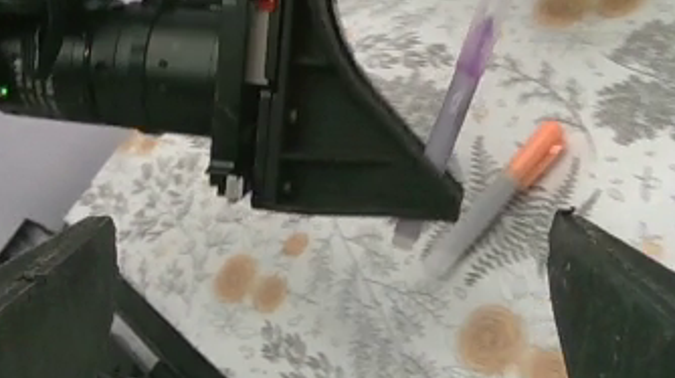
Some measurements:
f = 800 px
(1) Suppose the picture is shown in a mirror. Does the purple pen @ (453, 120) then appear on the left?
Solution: Yes.
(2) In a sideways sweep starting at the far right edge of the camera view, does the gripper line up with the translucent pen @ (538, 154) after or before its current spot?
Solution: Before.
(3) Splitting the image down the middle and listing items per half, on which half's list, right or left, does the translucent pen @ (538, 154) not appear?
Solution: Left.
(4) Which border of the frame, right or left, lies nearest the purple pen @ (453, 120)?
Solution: Right.
